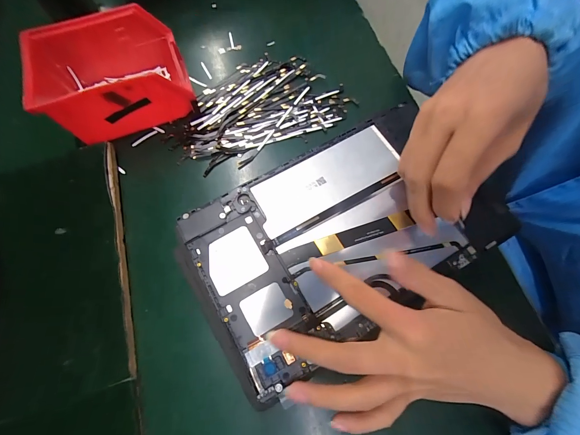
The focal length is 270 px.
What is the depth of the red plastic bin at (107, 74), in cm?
29.5
